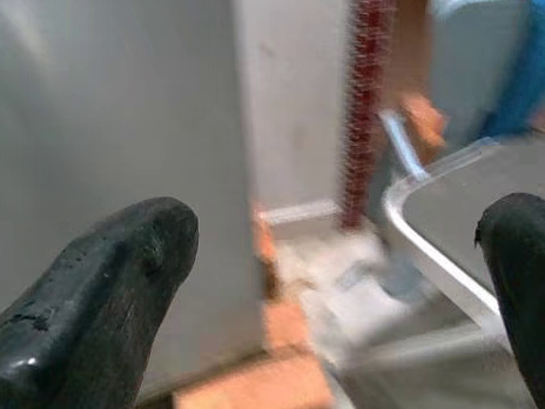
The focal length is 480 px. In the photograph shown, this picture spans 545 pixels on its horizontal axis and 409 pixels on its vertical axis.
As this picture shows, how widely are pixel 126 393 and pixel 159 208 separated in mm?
33

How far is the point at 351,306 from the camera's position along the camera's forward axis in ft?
3.309

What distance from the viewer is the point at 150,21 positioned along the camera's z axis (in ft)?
1.198

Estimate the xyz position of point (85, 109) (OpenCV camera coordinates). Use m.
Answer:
(-0.151, -0.076, 0.388)

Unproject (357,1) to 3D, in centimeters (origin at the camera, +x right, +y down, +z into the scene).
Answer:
(15.2, -36.3, 83.8)

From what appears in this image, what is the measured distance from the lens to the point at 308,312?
100.2 cm

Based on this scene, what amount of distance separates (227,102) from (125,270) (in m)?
0.374

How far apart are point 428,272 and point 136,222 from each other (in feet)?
1.776

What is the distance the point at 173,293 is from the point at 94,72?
324 millimetres

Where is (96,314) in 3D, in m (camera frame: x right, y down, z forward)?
(-0.024, 0.015, 0.065)

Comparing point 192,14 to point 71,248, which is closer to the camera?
point 71,248

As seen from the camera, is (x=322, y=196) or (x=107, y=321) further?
(x=322, y=196)

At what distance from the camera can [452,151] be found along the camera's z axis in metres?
0.813

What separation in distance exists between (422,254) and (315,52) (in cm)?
48.2

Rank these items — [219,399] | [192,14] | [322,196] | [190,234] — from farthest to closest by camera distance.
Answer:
[322,196] > [219,399] > [192,14] > [190,234]

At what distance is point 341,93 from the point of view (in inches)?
37.43

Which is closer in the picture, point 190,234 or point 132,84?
point 190,234

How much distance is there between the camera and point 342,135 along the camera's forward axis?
1.010 metres

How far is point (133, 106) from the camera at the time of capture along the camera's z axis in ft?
1.317

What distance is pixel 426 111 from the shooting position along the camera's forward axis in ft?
3.066

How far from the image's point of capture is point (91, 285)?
0.219 feet

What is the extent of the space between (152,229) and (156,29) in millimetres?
326

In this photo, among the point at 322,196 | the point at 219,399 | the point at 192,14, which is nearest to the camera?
the point at 192,14
